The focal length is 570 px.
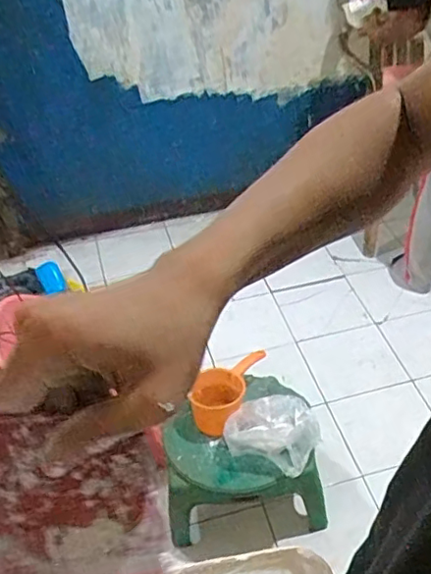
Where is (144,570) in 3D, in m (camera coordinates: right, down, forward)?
(-0.041, 0.160, 0.302)

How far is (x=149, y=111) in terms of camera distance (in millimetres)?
2349

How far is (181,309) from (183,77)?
213.8 cm

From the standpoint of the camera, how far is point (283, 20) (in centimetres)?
230.3

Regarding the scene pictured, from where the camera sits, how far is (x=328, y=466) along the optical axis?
150.5 cm

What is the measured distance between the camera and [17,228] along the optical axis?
2412 mm

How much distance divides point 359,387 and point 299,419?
0.483 meters

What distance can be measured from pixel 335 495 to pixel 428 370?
1.894ft

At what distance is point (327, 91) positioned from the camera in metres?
2.497

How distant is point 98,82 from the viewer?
2.282 meters

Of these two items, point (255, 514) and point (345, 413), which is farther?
point (345, 413)

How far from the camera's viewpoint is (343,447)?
1.555 m

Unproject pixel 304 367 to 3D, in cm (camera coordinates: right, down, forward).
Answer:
(28.8, 26.5, 181.8)

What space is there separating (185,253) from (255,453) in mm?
1006

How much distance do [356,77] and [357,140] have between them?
2.252 metres

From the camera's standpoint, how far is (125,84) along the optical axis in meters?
2.307

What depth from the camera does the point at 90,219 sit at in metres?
2.586

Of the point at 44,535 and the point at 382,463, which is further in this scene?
the point at 382,463

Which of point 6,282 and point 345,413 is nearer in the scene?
point 345,413

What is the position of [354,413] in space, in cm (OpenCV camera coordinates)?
(42.1, 38.4, 166.5)

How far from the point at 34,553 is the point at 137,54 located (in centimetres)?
218.7

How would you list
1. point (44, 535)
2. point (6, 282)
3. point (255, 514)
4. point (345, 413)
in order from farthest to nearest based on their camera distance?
1. point (6, 282)
2. point (345, 413)
3. point (255, 514)
4. point (44, 535)

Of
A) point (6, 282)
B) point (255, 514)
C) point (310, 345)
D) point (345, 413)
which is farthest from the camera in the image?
point (6, 282)
